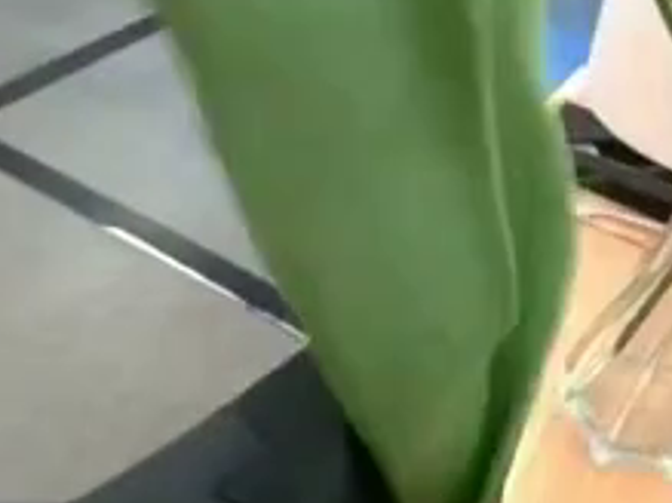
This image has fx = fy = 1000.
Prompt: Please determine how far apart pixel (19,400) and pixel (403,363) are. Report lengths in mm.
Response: Approx. 1665 mm

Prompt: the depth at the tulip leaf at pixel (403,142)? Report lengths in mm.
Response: Approx. 69 mm

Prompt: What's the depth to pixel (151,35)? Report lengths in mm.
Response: Approx. 2608 mm

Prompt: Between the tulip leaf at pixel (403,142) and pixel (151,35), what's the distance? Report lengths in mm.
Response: Approx. 2640 mm

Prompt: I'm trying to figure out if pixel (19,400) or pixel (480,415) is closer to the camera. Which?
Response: Pixel (480,415)

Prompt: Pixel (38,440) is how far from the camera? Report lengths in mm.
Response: Approx. 1599 mm

